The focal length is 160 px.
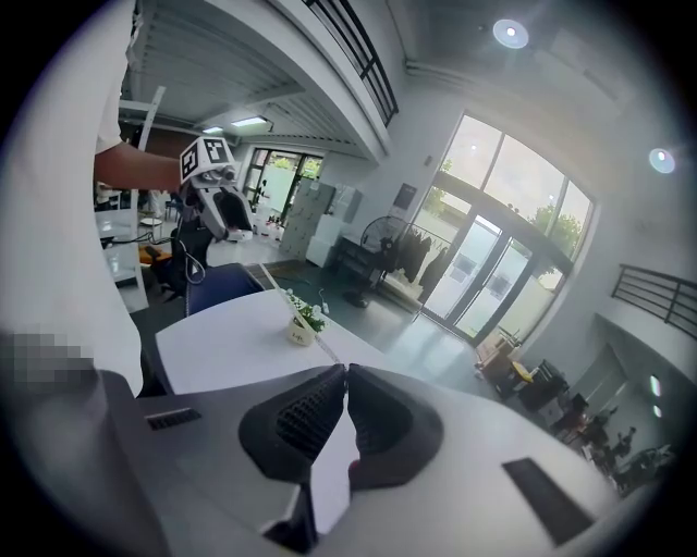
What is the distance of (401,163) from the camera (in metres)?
2.828

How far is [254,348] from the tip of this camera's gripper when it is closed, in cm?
54.8

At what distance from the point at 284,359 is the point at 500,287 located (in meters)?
4.164

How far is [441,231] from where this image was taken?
3.028 meters

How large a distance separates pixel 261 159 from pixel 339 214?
3.998 metres

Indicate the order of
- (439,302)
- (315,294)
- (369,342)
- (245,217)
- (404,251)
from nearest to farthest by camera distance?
1. (245,217)
2. (369,342)
3. (315,294)
4. (404,251)
5. (439,302)

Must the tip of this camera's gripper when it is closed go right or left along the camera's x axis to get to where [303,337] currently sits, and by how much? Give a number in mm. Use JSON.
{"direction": "left", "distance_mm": 166}

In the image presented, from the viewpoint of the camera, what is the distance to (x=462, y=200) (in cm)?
271.7

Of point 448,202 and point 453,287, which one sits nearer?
point 448,202

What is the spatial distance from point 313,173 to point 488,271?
4.819 meters

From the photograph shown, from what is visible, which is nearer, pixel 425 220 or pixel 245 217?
pixel 245 217

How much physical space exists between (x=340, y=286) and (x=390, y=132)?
3493mm

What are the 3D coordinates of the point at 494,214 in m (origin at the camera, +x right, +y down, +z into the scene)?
(2.946, -1.354, 2.511)

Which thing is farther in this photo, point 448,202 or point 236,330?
point 448,202

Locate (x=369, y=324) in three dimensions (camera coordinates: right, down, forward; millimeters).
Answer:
(326, 660, 2469)

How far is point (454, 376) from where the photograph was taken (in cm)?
205.8

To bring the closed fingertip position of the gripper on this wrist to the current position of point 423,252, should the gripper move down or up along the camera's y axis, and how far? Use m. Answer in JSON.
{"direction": "up", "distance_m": 0.589}

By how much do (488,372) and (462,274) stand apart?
2066 mm

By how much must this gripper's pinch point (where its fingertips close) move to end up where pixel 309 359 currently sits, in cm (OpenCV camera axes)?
(-13.9, 23.9, 46.9)

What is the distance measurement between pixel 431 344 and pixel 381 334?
1089 mm

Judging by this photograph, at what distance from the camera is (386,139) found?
251.2 centimetres

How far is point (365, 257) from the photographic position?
342.1 cm

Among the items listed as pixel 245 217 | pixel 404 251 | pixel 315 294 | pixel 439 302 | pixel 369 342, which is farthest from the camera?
pixel 439 302

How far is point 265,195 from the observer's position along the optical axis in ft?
14.687

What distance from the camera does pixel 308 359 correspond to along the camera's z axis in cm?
57.3

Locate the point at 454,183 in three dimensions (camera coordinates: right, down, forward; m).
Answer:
(2.147, -2.002, 2.683)

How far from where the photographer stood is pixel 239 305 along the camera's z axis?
2.099 feet
